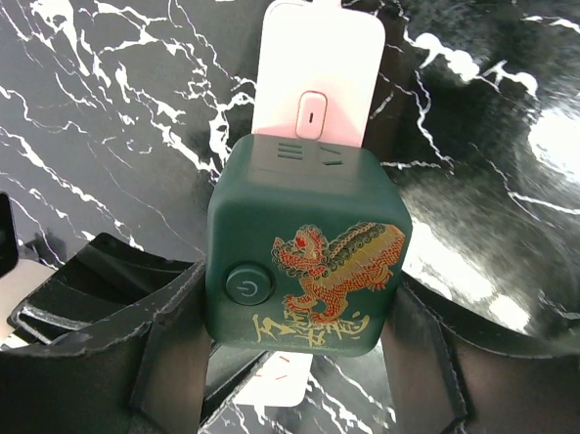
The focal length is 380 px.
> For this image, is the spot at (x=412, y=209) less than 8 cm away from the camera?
No
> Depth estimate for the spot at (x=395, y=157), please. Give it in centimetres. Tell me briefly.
18.5 cm, roughly.
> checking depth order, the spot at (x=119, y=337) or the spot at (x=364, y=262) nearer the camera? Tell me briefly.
The spot at (x=119, y=337) sits closer.
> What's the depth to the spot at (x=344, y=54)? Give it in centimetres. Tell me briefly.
The camera is 14.3 cm from the spot at (x=344, y=54).
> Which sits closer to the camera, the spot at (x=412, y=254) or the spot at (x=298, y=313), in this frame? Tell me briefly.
The closer one is the spot at (x=298, y=313).
